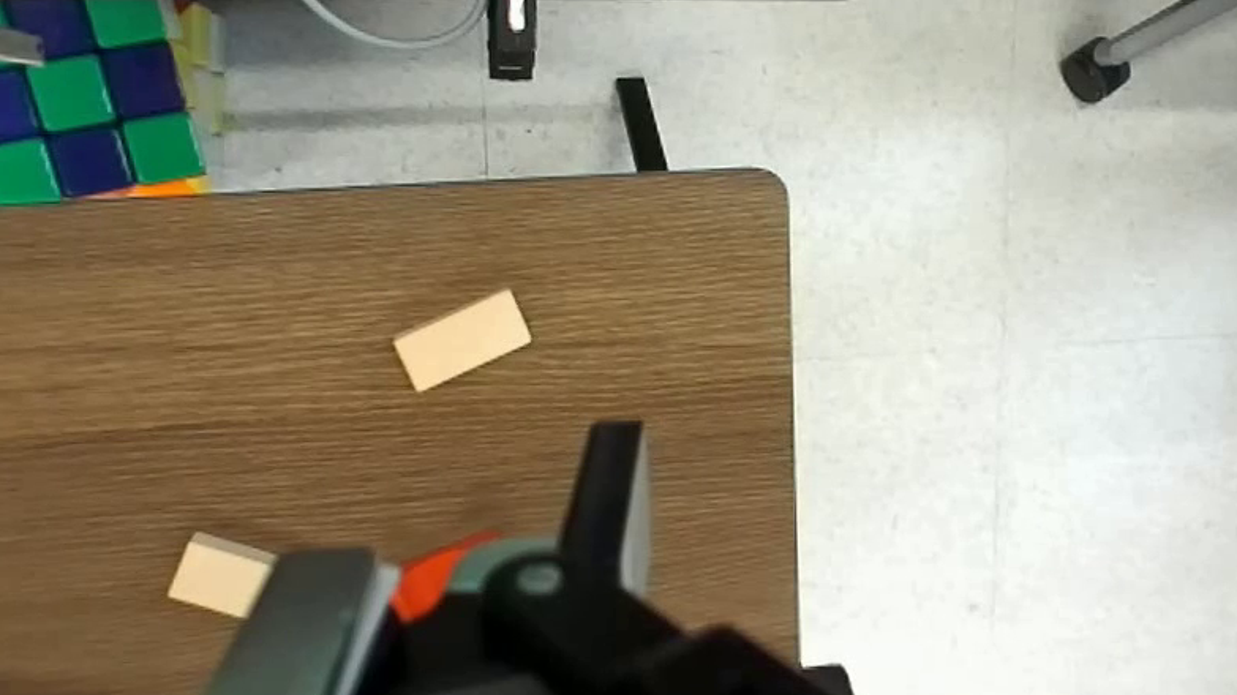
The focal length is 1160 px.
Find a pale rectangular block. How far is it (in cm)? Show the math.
Location: (462, 340)
Opposite edges: (404, 366), (522, 315)
Apparent size = √((522 − 404)² + (366 − 315)²) = 129 px
Real size ≈ 6.0 cm
Distance from the camera = focal length × real size ÷ apparent size = 1160 × 6.0 ÷ 129 = 54.0 cm
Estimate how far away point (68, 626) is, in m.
0.551
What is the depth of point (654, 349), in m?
0.595
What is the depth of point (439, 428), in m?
0.576
